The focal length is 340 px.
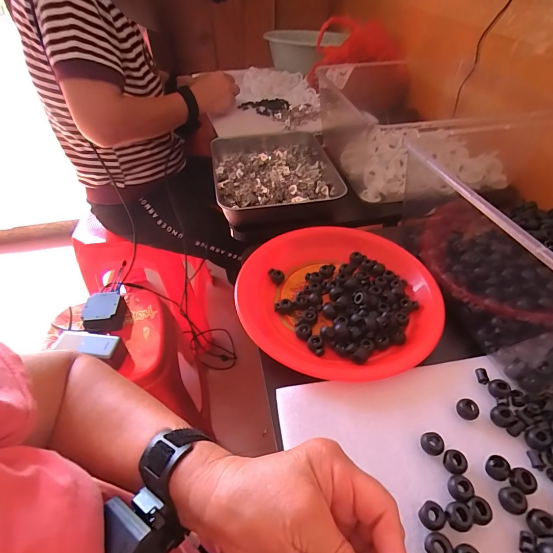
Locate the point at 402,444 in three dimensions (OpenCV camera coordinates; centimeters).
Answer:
(10.6, 14.2, 28.7)

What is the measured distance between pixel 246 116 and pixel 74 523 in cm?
84.3

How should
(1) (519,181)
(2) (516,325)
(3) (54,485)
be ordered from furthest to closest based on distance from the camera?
(1) (519,181)
(2) (516,325)
(3) (54,485)

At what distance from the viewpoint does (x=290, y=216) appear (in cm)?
51.4

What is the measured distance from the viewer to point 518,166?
546 mm

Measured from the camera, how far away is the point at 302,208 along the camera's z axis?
0.502 m

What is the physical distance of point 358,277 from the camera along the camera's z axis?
16.65 inches

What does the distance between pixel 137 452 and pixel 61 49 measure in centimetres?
62.5

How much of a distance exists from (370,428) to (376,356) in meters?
0.081

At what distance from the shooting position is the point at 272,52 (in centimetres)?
103.6

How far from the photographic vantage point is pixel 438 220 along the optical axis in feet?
1.528

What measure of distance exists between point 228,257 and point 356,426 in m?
0.694

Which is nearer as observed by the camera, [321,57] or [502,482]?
[502,482]

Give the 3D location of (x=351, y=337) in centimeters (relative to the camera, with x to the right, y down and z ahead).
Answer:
(7.8, 6.4, 35.4)

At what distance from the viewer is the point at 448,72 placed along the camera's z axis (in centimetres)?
71.6

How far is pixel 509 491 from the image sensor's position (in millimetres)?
254

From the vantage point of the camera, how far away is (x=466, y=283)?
38.8cm

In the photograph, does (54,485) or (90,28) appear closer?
(54,485)

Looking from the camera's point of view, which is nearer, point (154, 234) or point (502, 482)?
point (502, 482)

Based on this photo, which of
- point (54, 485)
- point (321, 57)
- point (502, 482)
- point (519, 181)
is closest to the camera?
point (54, 485)

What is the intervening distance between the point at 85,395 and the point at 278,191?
0.379m

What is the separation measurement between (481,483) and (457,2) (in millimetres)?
738

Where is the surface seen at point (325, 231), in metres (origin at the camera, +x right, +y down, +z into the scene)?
(0.068, -0.063, 0.473)
